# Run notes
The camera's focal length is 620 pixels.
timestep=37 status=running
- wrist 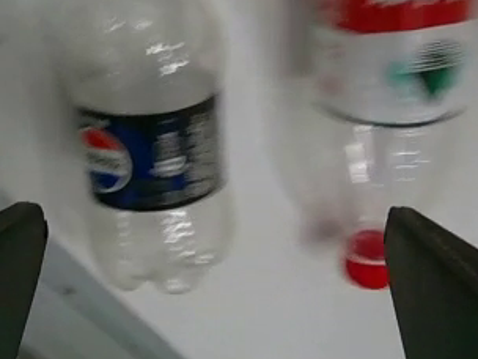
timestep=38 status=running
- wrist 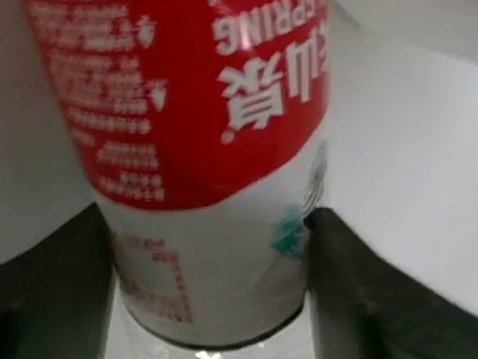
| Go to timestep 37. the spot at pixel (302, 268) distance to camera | 35.9 cm |
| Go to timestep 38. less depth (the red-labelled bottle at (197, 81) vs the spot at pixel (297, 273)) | the red-labelled bottle at (197, 81) |
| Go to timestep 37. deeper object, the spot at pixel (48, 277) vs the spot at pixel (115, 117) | the spot at pixel (48, 277) |
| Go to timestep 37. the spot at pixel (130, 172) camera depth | 23.7 cm |
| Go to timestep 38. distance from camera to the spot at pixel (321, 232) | 12.4 cm |
